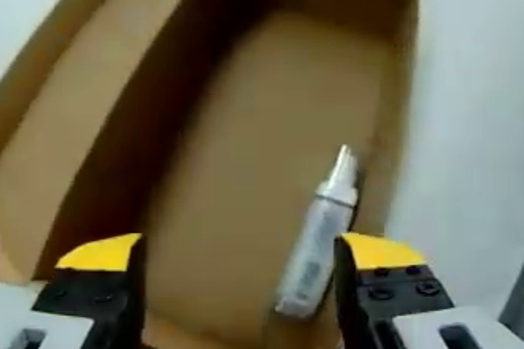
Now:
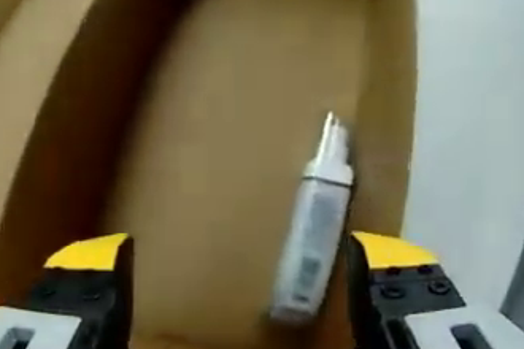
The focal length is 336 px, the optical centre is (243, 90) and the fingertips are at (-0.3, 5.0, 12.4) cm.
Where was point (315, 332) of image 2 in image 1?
[312, 326]
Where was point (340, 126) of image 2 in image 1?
[352, 155]
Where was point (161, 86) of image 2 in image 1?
[202, 115]
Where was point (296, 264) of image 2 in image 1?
[302, 267]
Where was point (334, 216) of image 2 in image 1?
[337, 230]
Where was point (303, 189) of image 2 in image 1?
[314, 206]
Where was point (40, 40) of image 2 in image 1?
[104, 59]
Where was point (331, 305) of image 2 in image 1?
[326, 303]
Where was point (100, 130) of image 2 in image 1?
[148, 146]
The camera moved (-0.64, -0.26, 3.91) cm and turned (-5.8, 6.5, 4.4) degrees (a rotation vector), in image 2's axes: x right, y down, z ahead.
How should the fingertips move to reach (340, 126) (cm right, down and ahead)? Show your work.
Same point in image 1: (352, 155)
Lens distortion: too large to triangulate
Estimated depth ~ 19.1 cm
Right of the camera ~ 5.7 cm
Down from the camera ~ 2.1 cm
Offset = (right, down, depth) - fingertips = (5.7, 2.1, 19.1) - (-0.3, 5.0, 12.4) = (6.0, -2.9, 6.7) cm
Between the fingers? no
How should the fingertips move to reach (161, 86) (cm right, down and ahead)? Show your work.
Same point in image 1: (202, 115)
Lens distortion: small
With the camera's turn undone = (202, 115) rotated by (5.8, -6.5, -4.4) degrees = (164, 86)
Shift in x = 164 - 161 = 3 px, too small to triangulate
Estimated depth ~ 22.2 cm
Right of the camera ~ -5.6 cm
Down from the camera ~ -0.3 cm
Offset = (right, down, depth) - fingertips = (-5.6, -0.3, 22.2) - (-0.3, 5.0, 12.4) = (-5.3, -5.3, 9.8) cm
Between the fingers? no
